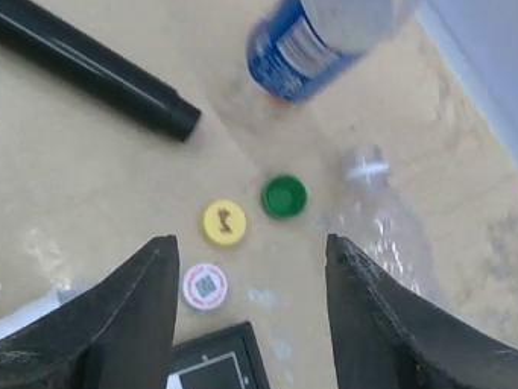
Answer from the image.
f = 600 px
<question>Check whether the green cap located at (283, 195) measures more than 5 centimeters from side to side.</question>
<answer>no</answer>
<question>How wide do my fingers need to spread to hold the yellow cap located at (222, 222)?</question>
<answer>2.9 centimeters</answer>
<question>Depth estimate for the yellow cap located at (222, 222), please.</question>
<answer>38.6 centimeters</answer>
